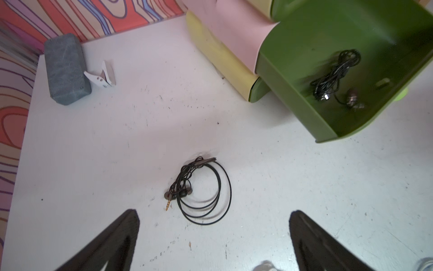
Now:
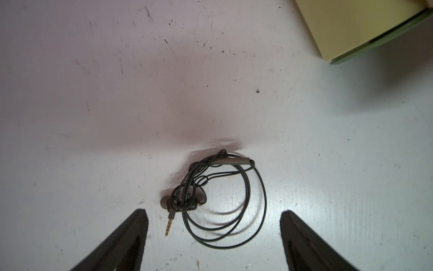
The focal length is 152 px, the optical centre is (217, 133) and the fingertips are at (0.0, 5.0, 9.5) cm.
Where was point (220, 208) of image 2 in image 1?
[203, 197]
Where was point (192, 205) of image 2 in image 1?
[183, 193]
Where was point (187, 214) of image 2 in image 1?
[180, 199]
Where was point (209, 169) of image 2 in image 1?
[192, 169]
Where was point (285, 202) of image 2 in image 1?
[245, 188]
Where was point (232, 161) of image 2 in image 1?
[205, 161]
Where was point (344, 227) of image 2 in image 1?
[294, 203]
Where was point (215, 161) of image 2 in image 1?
[195, 163]
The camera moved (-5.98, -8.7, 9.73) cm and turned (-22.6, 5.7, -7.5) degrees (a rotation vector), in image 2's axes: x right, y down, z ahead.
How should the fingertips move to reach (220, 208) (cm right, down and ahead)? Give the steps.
In image 1: (203, 197)
Lens distortion: small
Corrected for the turn = (203, 197) rotated by (22.6, -5.7, 7.5) degrees = (185, 131)
Parallax in y = 131 - 208 = -77 px
Pixels from centre = 131 - 133 = -2 px
Depth = (focal length · move down - pixels from centre · move ahead) / parallax = (152 · (-8.7) - (-2) · 9.73) / (-77) = (-1322.4 - (-19.46)) / (-77) = -1302.94 / (-77) = 16.9 cm
Right of the camera ≈ 0.4 cm
Down from the camera ≈ 7.8 cm
From the fingertips = (right, down, depth) - fingertips = (0.4, 7.8, 16.9) - (0.0, 5.0, 9.5) = (0.4, 2.8, 7.4) cm
Between the fingers? no
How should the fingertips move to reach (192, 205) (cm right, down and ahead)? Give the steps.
In image 1: (183, 193)
Lens distortion: small
Corrected for the turn = (183, 193) rotated by (22.6, -5.7, 7.5) degrees = (166, 125)
Parallax in y = 125 - 205 = -80 px
Pixels from centre = 125 - 133 = -8 px
Depth = (focal length · move down - pixels from centre · move ahead) / parallax = (152 · (-8.7) - (-8) · 9.73) / (-80) = (-1322.4 - (-77.84)) / (-80) = -1244.56 / (-80) = 15.6 cm
Right of the camera ≈ -2.6 cm
Down from the camera ≈ 6.9 cm
From the fingertips = (right, down, depth) - fingertips = (-2.6, 6.9, 15.6) - (0.0, 5.0, 9.5) = (-2.6, 1.9, 6.1) cm
Between the fingers? no
